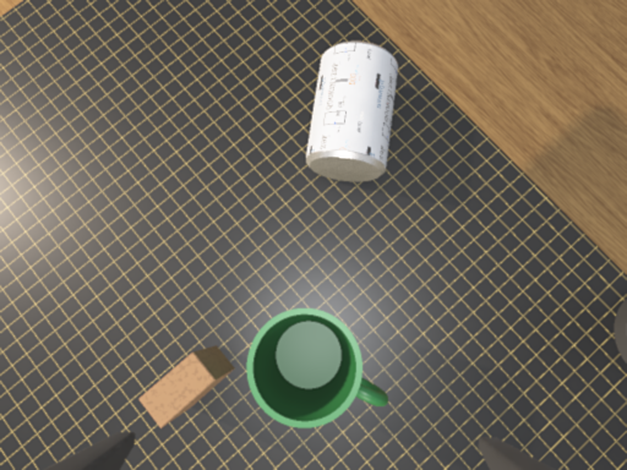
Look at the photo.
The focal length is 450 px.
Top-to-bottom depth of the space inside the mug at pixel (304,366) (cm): 10.2
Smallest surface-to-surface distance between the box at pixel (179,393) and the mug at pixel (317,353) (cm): 2.9
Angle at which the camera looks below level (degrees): 80
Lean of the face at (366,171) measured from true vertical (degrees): 0
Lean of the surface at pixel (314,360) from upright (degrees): 90
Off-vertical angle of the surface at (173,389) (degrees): 90
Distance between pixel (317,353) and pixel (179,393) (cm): 13.2
